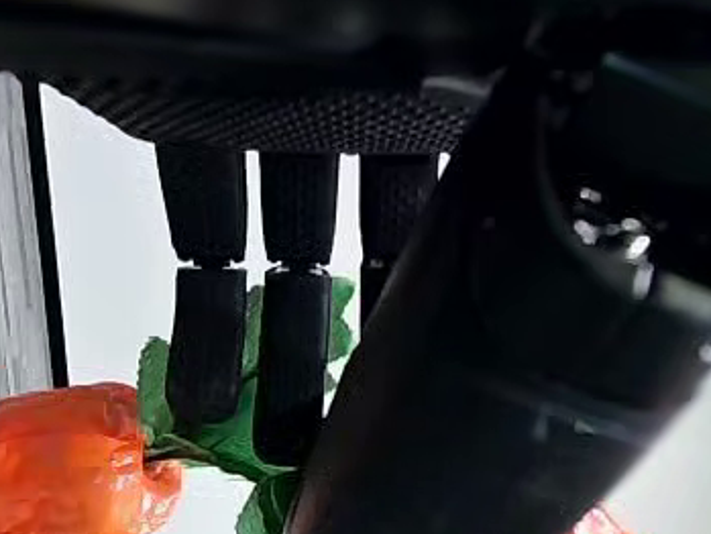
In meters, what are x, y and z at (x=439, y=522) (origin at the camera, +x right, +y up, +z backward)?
(0.010, -0.032, -0.073)

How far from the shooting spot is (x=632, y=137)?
0.054 metres

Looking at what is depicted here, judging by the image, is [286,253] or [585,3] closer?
[585,3]

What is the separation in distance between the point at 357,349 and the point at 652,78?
1.68 inches

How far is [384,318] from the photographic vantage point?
2.73 inches

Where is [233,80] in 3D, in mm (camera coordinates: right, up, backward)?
(-12, 18, -62)

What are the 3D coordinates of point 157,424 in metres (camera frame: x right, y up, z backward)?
(-0.052, -0.042, -0.160)

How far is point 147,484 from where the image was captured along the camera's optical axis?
0.520 feet

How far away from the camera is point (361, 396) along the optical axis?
74 mm

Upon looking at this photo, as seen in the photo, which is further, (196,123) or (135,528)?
(135,528)

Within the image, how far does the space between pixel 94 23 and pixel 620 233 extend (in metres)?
0.050

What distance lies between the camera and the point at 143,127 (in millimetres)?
94

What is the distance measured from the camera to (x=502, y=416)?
2.48 inches

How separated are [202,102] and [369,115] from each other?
21 millimetres

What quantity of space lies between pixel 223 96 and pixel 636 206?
4.6cm

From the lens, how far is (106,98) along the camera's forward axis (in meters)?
0.079

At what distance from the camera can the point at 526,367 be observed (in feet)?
0.195

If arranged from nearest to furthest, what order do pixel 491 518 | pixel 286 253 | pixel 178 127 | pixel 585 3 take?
pixel 585 3, pixel 491 518, pixel 178 127, pixel 286 253

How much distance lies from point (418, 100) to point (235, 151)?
0.061m

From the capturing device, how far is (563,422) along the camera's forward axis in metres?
0.062

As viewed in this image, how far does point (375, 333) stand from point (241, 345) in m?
0.082

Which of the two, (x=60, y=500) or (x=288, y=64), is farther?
(x=60, y=500)

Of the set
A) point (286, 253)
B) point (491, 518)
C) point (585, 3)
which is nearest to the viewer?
point (585, 3)
